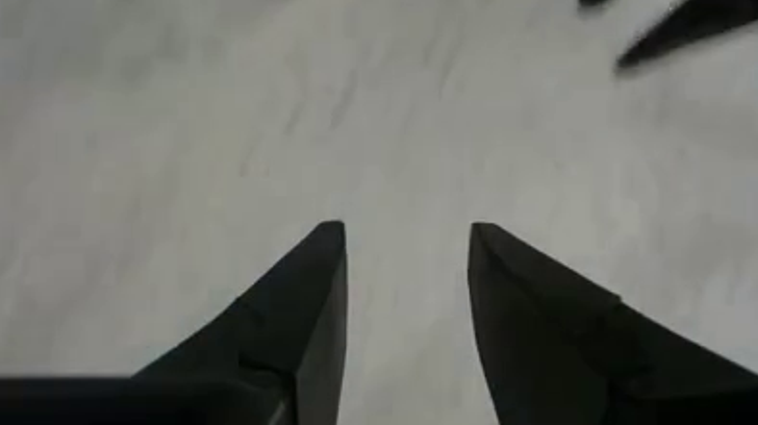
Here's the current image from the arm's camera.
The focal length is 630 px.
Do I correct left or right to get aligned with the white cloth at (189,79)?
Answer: left
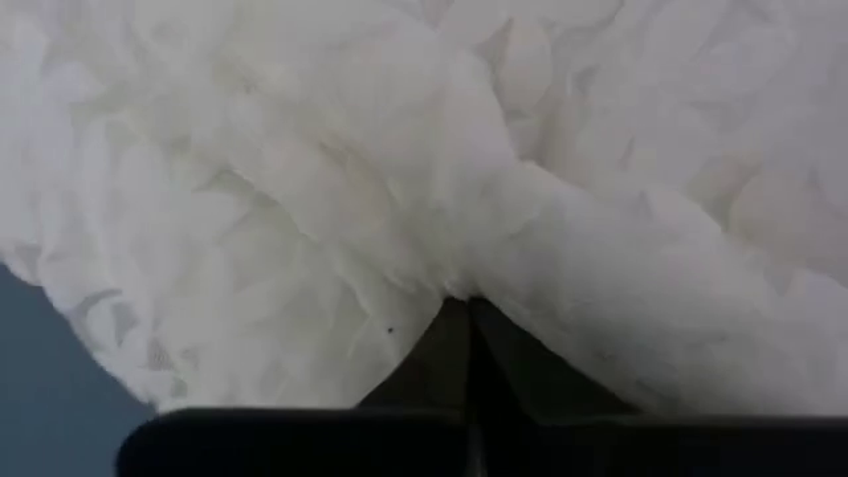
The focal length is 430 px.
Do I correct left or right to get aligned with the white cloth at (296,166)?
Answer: left
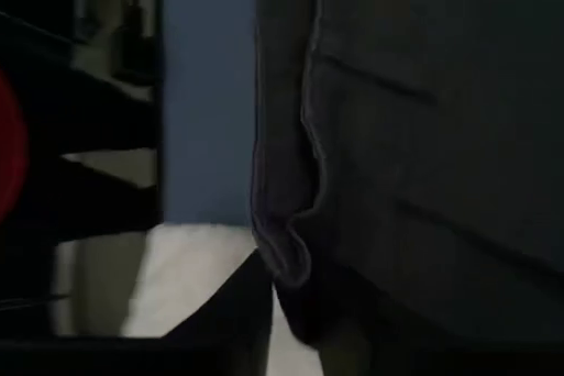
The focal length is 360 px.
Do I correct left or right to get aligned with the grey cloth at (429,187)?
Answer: right
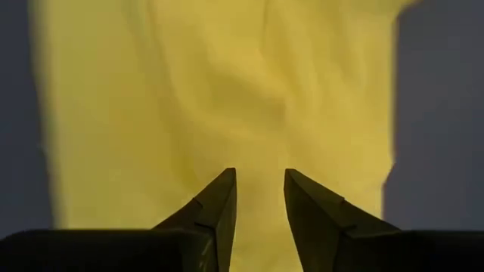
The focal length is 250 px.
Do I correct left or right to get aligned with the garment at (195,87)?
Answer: left
